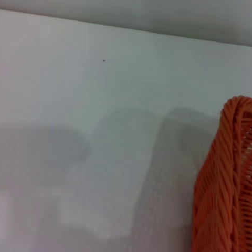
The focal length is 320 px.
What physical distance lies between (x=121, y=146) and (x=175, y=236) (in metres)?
0.098

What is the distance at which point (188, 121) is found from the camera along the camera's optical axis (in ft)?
1.163

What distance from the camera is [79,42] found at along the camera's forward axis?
14.41 inches

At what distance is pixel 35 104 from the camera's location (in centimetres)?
31.5

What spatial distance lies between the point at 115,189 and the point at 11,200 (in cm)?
8.8

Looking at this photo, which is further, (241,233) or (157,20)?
(157,20)

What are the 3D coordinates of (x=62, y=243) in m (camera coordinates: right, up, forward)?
(-0.051, -0.095, 0.260)

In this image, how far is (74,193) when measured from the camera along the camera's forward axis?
0.926 feet

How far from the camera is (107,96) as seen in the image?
0.341 m

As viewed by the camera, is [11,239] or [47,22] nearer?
[11,239]

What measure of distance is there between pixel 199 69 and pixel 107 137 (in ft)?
0.519

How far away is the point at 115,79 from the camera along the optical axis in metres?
0.354

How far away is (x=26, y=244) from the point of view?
25.3 centimetres

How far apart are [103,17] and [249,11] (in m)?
0.182

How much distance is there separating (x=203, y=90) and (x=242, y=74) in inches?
2.85

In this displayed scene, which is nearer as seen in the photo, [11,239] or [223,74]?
[11,239]

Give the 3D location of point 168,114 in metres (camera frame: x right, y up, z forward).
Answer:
(0.047, 0.013, 0.352)

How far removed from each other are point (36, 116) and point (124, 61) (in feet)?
0.401

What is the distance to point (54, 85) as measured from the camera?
1.085 ft

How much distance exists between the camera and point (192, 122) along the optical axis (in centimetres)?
35.6

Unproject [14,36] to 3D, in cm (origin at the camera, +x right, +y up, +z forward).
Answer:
(-11.7, 9.5, 34.6)
